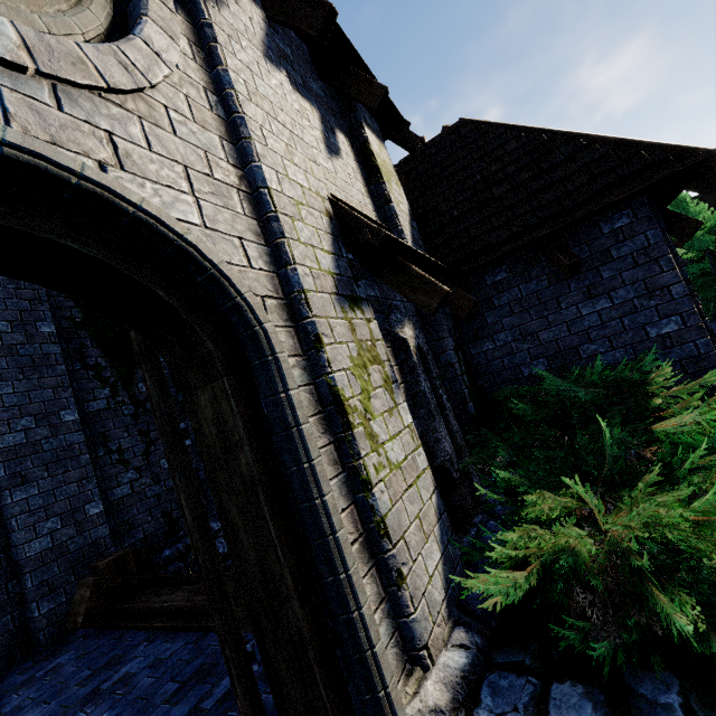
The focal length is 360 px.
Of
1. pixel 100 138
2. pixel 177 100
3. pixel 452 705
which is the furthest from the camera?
pixel 177 100

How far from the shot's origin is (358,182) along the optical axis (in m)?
4.72

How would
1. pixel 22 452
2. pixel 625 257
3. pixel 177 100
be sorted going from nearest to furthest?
1. pixel 177 100
2. pixel 625 257
3. pixel 22 452

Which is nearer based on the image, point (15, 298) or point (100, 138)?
point (100, 138)

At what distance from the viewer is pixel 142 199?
1.46 meters

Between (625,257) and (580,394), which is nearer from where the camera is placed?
(580,394)

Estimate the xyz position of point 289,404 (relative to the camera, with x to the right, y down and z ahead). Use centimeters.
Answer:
(-35, 23, 180)

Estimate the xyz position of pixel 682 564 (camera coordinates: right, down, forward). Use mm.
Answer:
(1696, 1077, 1868)

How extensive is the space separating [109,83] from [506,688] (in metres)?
3.62

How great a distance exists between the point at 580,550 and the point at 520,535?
0.32 m

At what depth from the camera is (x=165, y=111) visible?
1.95 metres

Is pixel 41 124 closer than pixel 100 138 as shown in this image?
Yes

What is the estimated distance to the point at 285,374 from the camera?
6.00 ft

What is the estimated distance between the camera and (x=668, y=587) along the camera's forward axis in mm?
1689

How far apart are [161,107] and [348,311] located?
1.61 metres

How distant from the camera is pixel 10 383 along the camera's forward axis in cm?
517

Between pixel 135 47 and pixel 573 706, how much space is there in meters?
3.99

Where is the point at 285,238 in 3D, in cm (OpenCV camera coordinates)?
(-47, -78, 233)

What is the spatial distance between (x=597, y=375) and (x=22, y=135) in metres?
4.61

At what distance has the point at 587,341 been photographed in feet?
16.4

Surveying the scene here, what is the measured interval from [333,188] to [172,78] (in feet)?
6.58

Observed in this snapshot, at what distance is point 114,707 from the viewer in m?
2.90

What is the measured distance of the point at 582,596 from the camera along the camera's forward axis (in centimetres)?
208
